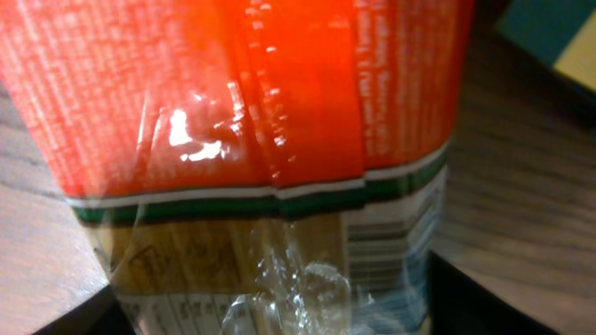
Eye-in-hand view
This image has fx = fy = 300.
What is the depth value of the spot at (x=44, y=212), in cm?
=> 9.2cm
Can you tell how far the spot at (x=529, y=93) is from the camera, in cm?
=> 7.7cm
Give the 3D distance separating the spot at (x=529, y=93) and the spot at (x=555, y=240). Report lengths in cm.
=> 5.2cm
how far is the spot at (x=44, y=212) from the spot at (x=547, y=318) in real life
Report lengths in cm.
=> 17.7cm
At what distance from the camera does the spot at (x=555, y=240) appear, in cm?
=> 9.6cm
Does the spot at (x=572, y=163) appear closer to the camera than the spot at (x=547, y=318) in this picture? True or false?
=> true
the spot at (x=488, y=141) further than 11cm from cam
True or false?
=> false
